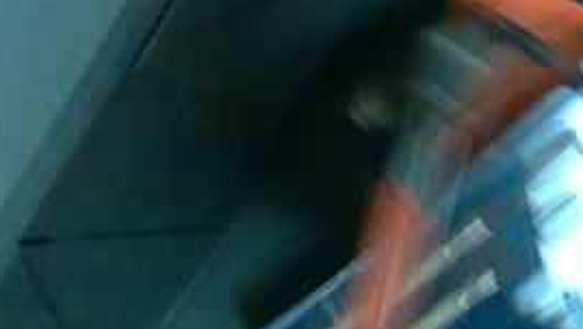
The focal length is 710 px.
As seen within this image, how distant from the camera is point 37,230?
0.153 m

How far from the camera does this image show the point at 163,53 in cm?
14.3

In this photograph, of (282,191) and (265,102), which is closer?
(265,102)

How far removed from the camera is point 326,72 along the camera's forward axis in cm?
19.5

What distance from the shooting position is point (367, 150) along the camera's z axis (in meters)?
0.196

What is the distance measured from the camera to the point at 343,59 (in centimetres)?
19.6

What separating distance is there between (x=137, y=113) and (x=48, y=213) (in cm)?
2.8

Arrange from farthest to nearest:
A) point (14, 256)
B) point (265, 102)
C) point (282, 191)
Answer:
point (282, 191) > point (265, 102) > point (14, 256)

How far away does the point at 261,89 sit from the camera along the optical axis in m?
0.177

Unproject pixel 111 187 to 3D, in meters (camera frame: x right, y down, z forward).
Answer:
(-0.039, 0.005, 0.160)

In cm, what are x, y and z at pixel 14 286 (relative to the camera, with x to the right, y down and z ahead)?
(-6.0, 2.7, 16.0)

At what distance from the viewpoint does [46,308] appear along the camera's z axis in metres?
0.174

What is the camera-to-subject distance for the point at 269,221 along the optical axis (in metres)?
0.208

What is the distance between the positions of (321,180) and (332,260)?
23 mm

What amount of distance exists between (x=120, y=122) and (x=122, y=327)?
84 mm

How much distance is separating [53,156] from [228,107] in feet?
0.144

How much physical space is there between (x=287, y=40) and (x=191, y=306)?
0.094 metres

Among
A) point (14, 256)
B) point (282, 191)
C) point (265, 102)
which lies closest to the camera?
point (14, 256)

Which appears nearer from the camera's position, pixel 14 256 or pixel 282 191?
pixel 14 256

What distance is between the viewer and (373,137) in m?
0.194

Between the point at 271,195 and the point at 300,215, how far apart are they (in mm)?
11

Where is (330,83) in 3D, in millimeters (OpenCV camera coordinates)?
(12, -23, 199)
